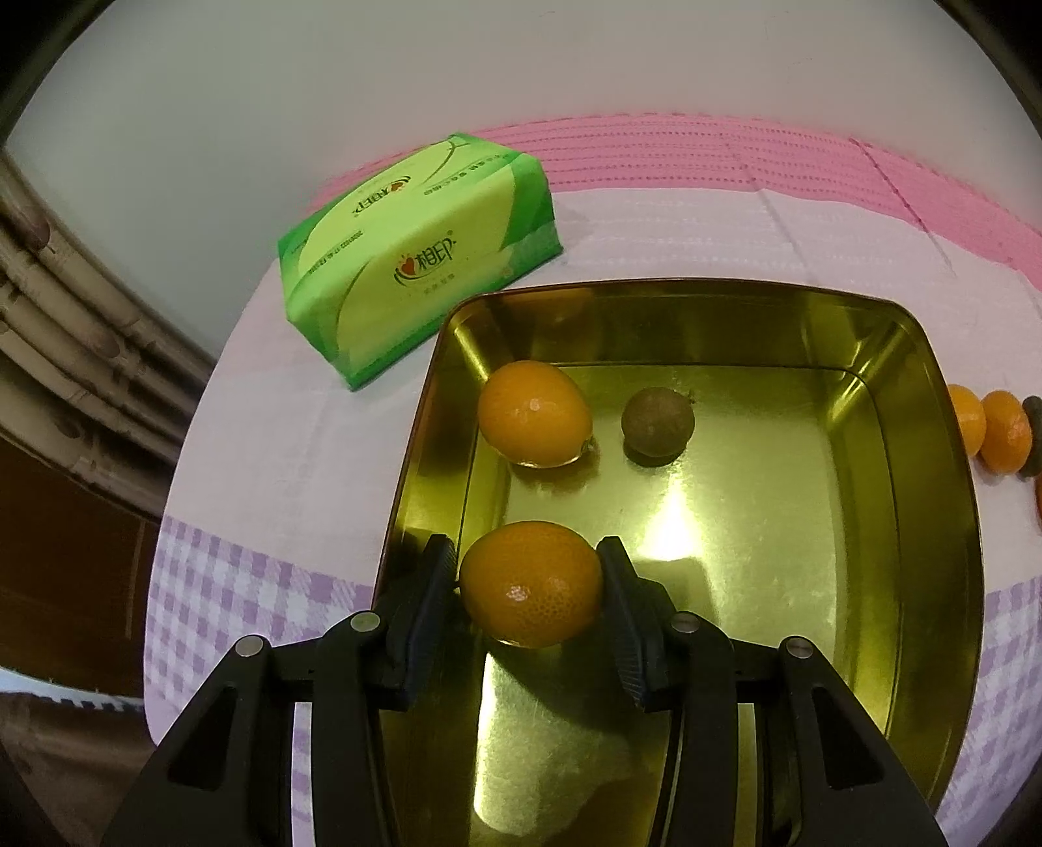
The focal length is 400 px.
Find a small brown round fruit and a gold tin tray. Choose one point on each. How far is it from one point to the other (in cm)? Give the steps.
Small brown round fruit: at (656, 416), depth ≈ 12.7 cm
Gold tin tray: at (815, 507), depth ≈ 11.8 cm
Offset in the image plane ≈ 7.2 cm
Depth offset = 12.7 - 11.8 = 0.9 cm
Distance = √(offset in the image plane² + depth offset²) = √(7.2² + 0.9²) = 7.3 cm
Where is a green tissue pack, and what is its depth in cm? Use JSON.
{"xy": [454, 221], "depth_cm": 15.2}
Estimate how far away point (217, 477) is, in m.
0.203
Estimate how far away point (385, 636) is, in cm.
7.1
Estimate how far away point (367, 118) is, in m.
0.287
